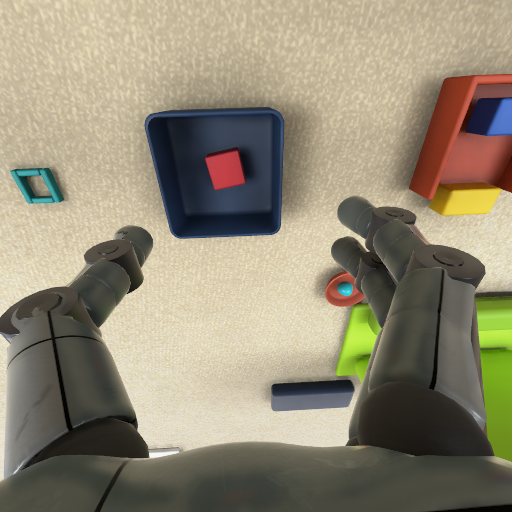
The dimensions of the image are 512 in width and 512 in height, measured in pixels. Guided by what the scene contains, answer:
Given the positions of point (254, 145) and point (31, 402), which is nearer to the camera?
point (31, 402)

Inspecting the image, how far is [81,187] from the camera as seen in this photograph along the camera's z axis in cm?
25.4

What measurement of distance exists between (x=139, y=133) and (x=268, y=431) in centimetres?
66.9

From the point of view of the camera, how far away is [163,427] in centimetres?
55.9

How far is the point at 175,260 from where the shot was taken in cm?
30.9

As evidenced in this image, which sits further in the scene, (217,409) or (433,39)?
(217,409)

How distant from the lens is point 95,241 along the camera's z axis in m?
0.290

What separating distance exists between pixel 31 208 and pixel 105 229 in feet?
0.246

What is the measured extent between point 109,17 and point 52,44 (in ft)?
0.170

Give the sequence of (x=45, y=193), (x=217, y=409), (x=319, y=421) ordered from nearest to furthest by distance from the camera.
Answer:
(x=45, y=193) → (x=217, y=409) → (x=319, y=421)

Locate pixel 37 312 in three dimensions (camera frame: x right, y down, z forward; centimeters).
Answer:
(-6.3, 1.6, 7.0)

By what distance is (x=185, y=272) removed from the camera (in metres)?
0.320

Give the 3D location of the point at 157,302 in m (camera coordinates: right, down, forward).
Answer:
(-0.141, 0.066, 0.347)

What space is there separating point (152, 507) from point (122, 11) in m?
0.279

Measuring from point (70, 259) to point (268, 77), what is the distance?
0.993ft

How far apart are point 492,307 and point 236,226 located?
369mm

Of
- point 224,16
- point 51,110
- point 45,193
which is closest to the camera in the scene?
point 224,16

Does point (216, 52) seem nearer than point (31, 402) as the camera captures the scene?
No

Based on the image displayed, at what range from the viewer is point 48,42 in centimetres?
19.2

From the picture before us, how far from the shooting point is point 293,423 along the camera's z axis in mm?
575

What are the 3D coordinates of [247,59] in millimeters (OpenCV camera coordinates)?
(-7, -164, 203)

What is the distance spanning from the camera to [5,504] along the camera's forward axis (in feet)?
0.095

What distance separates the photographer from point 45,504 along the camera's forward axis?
0.029m
